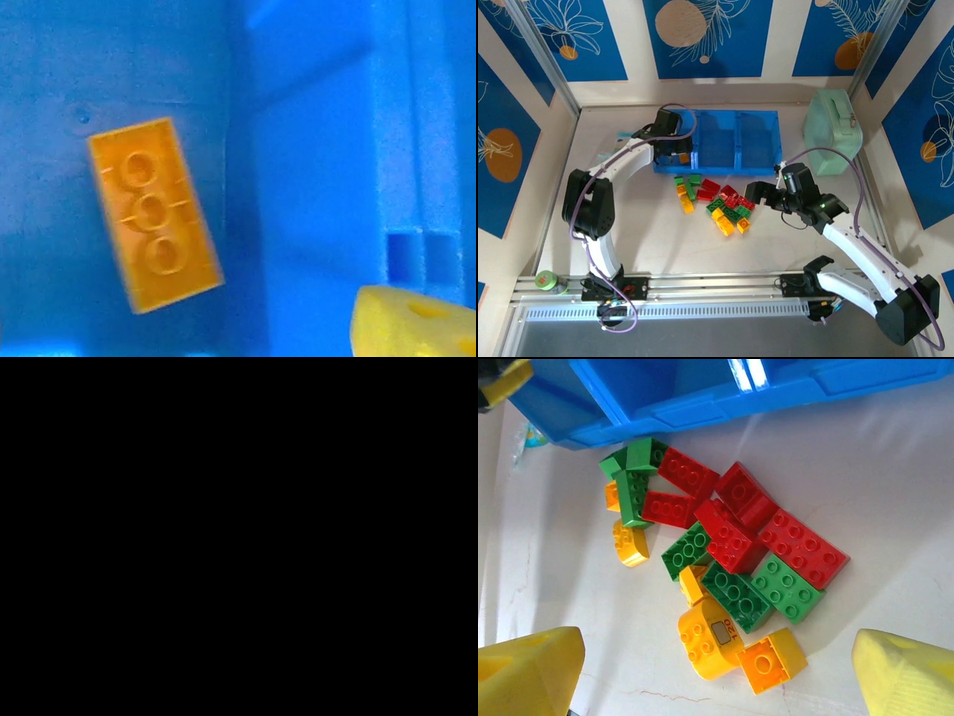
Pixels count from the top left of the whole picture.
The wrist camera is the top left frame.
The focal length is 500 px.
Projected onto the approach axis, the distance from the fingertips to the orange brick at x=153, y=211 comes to 9 cm.
